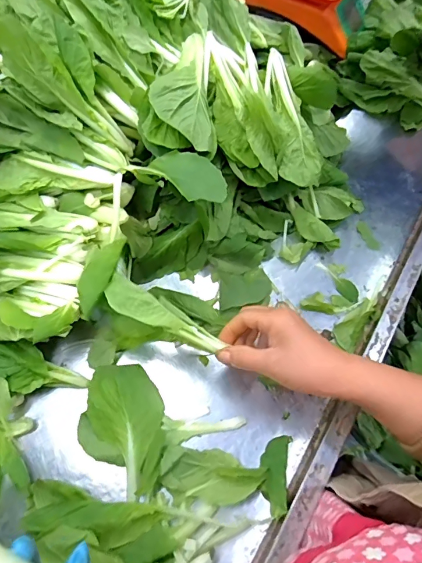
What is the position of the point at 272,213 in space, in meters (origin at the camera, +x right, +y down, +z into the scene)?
(0.079, -0.089, 0.501)

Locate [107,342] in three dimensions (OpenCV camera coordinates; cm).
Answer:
(-11.4, 6.5, 44.0)

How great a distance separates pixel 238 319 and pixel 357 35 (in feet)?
1.857

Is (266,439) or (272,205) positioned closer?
(266,439)

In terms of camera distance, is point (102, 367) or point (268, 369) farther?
point (102, 367)

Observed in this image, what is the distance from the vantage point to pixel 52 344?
0.446 metres

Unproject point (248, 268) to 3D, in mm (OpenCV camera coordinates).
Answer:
(48, -18, 500)

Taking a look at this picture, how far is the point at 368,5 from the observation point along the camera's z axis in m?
0.635

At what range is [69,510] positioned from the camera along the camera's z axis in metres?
0.371

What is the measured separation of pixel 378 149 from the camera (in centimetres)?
60.9

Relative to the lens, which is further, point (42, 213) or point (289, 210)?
point (289, 210)

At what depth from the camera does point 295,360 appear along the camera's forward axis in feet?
1.167

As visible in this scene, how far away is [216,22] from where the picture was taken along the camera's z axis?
490 mm

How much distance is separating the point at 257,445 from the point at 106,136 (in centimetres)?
35.5

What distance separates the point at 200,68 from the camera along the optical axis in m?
0.420

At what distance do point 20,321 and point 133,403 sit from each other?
140 millimetres

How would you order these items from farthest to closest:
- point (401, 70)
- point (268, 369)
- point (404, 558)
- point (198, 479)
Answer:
1. point (401, 70)
2. point (198, 479)
3. point (268, 369)
4. point (404, 558)

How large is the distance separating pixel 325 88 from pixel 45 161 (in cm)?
35.9

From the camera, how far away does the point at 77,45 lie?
1.174ft

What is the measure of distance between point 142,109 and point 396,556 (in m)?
0.409

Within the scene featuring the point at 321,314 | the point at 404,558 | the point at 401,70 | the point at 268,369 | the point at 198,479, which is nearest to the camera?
the point at 404,558

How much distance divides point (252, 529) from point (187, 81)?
1.478 ft

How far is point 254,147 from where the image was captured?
43.6 cm
